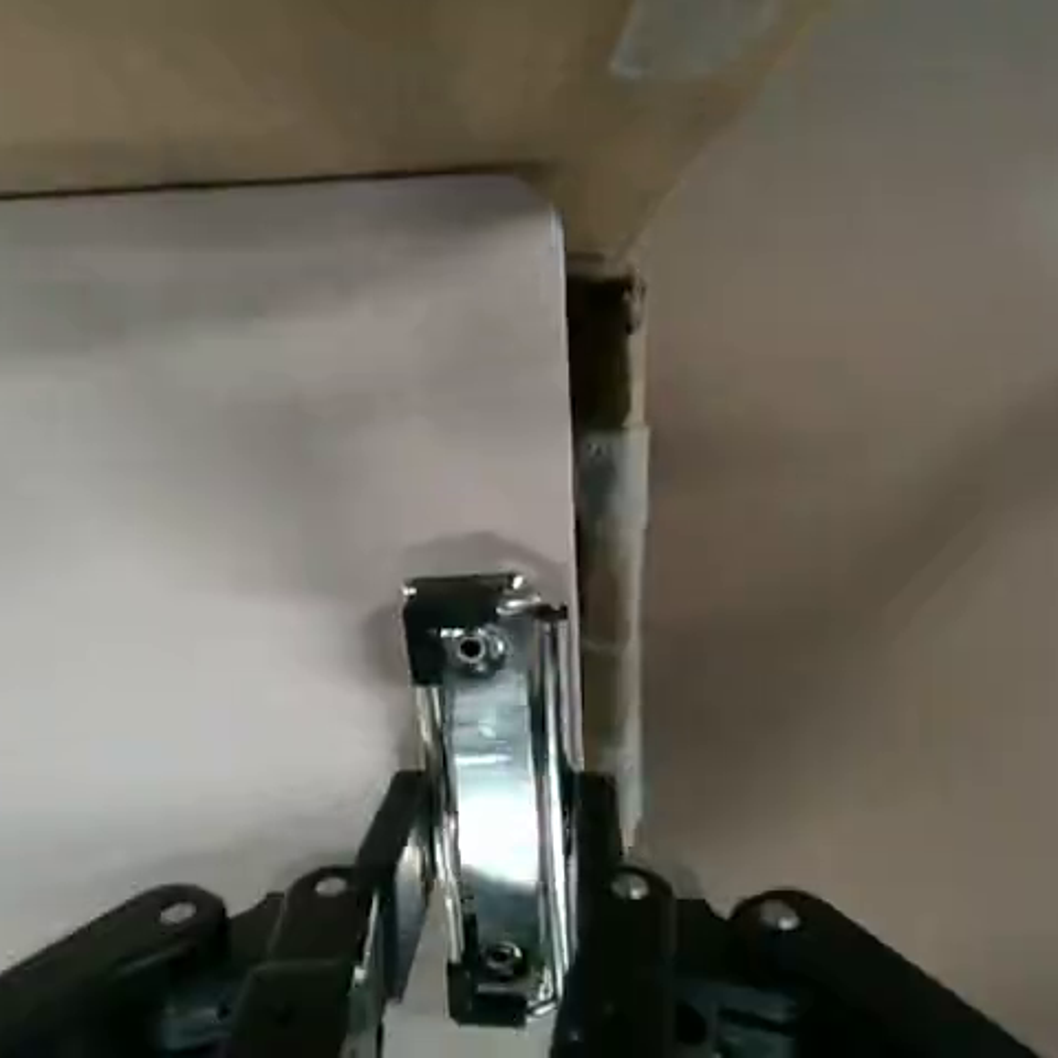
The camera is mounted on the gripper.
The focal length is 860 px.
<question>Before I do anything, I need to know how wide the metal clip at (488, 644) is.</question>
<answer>22 millimetres</answer>
